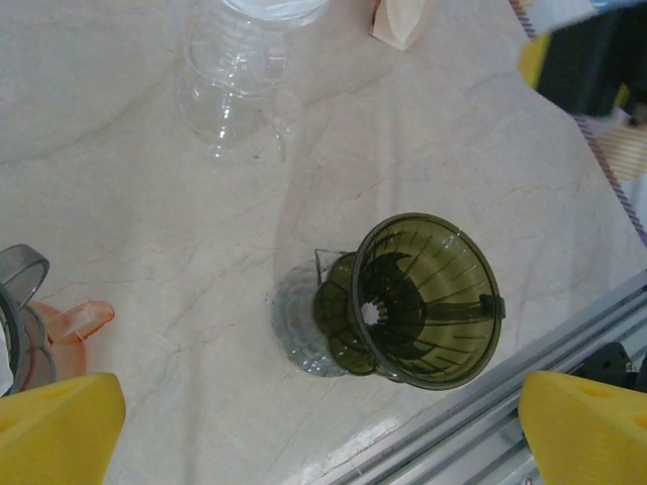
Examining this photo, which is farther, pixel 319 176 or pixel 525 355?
pixel 525 355

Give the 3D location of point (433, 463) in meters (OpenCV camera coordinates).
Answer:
(0.113, 0.215, 0.385)

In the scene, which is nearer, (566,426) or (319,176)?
(566,426)

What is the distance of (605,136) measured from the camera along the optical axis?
0.659m

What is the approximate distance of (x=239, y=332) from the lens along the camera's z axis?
1.173ft

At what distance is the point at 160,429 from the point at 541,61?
385 mm

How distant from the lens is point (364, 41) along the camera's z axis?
0.524 meters

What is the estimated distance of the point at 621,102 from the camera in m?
0.239

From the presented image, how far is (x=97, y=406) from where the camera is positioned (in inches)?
3.28

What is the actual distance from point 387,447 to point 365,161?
0.304 m

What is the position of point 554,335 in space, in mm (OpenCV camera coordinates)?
(296, 115, 491)

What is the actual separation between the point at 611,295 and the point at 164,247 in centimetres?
58.9

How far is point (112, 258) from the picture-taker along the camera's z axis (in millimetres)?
339

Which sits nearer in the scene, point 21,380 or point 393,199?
point 21,380

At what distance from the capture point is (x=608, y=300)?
549 mm

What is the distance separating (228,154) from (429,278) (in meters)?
0.240

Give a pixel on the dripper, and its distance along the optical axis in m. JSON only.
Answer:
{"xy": [425, 299], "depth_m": 0.291}

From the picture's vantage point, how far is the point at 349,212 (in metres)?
0.437
